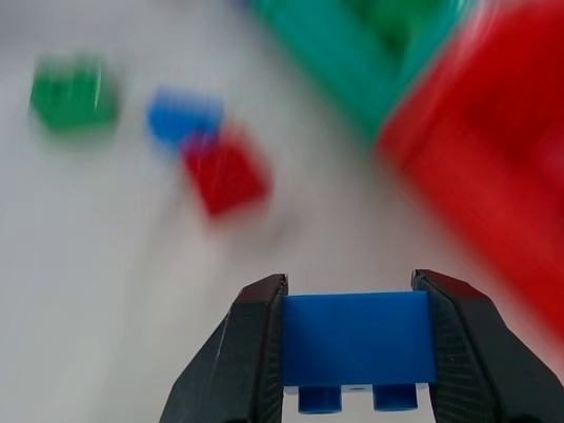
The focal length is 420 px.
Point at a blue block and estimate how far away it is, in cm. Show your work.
Position in the image: (357, 336)
Edge pixels: (356, 294), (359, 388)
Size in pixels = sqrt((359 - 356)^2 + (388 - 294)^2) = 94 px
Physical size ≈ 1.9 cm
Depth = focal length * physical size / size in pixels = 420 * 1.9 / 94 = 8.5 cm
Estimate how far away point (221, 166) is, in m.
0.184
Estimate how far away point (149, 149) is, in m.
0.211
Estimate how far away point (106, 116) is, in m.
0.209
